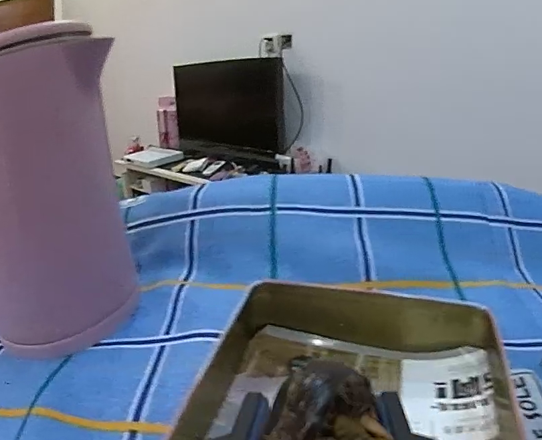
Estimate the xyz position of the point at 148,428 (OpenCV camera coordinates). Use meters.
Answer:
(-0.070, 0.110, 0.195)

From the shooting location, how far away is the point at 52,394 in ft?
0.726

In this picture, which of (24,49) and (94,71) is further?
(94,71)

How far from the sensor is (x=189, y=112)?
2.161 m

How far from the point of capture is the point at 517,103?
46.15 inches

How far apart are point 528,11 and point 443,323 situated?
134.6 cm

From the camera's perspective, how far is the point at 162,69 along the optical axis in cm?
249.0

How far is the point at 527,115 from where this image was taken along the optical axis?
3.795 ft

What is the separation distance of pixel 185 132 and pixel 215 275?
79.32 inches

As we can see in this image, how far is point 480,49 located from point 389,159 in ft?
1.909

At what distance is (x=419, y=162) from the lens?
1500 millimetres

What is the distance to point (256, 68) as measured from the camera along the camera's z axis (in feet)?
5.790

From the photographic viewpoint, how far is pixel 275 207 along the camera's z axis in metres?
0.383

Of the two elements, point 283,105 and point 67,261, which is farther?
point 283,105

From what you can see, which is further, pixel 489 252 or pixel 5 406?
pixel 489 252

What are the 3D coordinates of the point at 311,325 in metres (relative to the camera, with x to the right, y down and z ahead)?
(0.026, 0.069, 0.259)

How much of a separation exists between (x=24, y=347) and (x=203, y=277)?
0.542 feet
